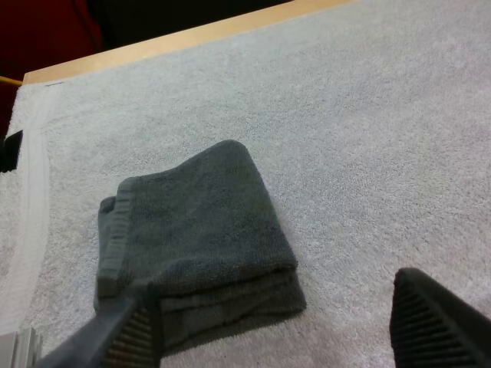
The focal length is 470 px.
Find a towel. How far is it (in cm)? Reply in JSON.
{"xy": [192, 231], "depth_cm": 35.4}
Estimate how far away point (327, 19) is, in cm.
62.9
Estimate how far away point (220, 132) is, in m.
0.506
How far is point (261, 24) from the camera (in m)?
0.651
